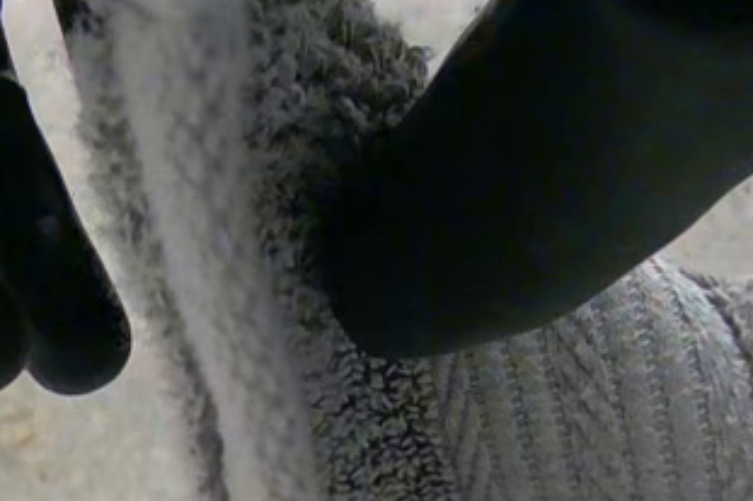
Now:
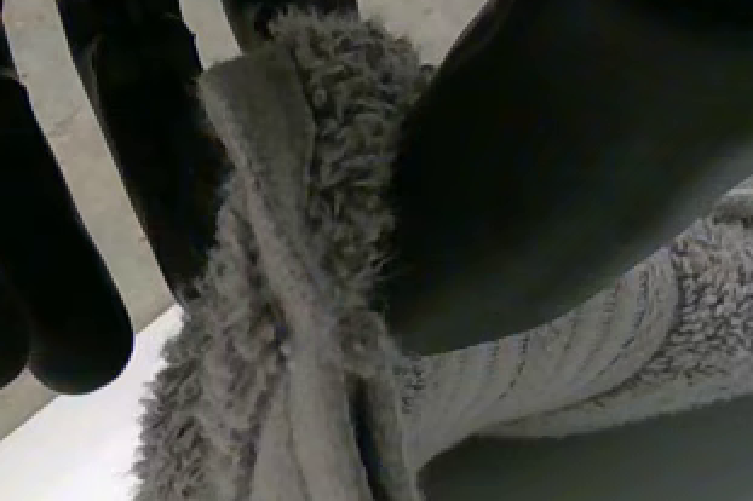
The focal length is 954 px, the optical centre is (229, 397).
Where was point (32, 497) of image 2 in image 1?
out of view
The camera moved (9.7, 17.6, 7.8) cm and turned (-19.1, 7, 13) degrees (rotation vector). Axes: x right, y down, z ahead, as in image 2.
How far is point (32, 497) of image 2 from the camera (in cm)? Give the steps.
Match in image 1: out of view, so can't triangulate
Depth ~ 51.7 cm
